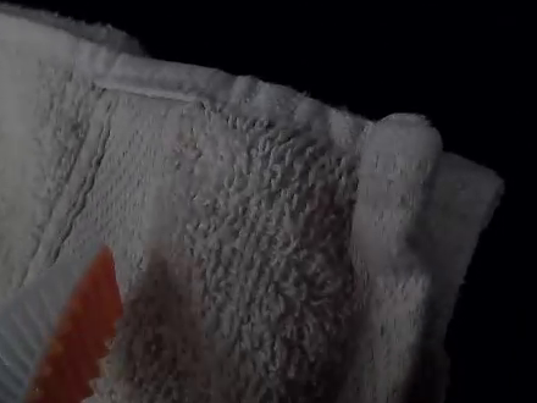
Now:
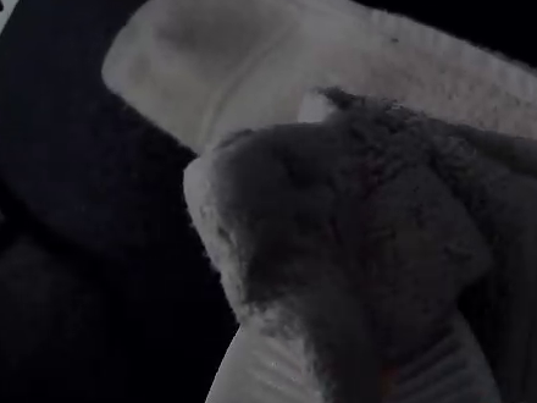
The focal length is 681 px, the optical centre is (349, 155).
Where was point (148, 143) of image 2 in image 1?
out of view
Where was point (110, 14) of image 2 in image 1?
out of view
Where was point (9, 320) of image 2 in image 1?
out of view
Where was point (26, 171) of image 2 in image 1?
out of view
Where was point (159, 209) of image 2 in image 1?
out of view
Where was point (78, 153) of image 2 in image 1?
out of view
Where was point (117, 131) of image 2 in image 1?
out of view
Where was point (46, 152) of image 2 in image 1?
out of view
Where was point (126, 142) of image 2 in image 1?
out of view
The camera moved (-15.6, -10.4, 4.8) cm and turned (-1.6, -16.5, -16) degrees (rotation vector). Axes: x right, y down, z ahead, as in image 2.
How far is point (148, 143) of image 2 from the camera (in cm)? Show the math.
In image 1: out of view, so can't triangulate
Depth: about 32.6 cm
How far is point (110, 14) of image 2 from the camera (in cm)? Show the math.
In image 1: out of view, so can't triangulate
Depth: about 38.4 cm
